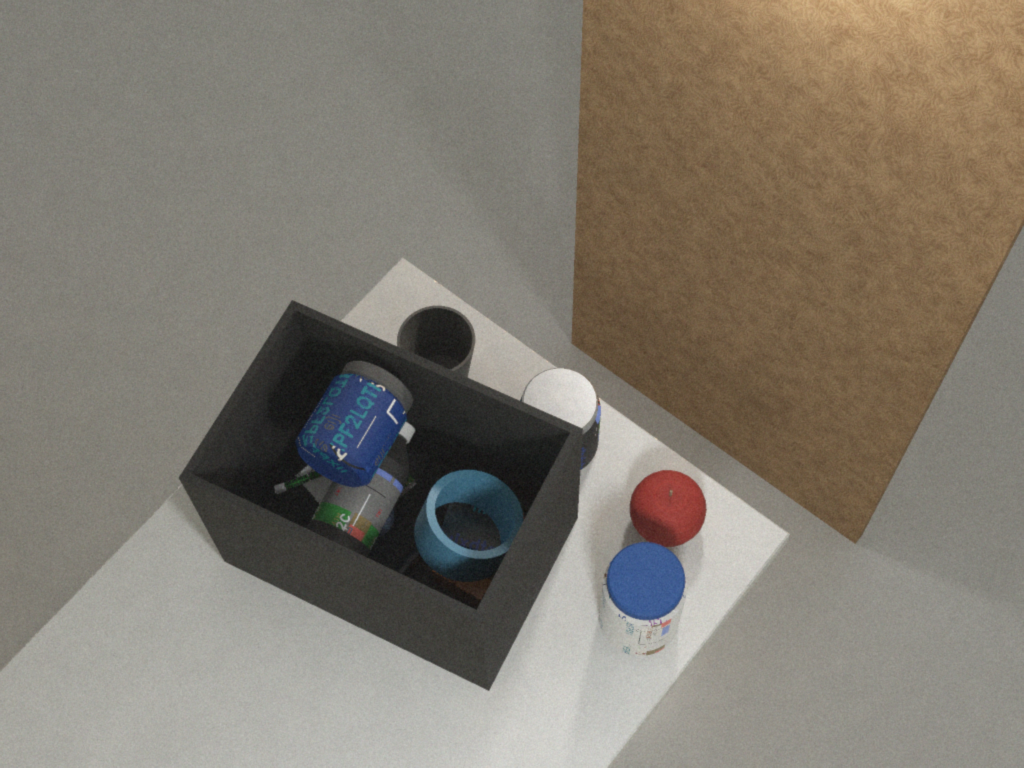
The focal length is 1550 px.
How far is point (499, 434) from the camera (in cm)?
146.9
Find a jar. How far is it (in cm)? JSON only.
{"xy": [355, 424], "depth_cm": 138.9}
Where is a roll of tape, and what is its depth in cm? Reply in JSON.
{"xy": [480, 497], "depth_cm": 146.7}
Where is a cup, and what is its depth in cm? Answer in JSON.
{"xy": [439, 337], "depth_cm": 163.8}
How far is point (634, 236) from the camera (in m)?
2.07
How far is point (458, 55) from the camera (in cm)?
273.8
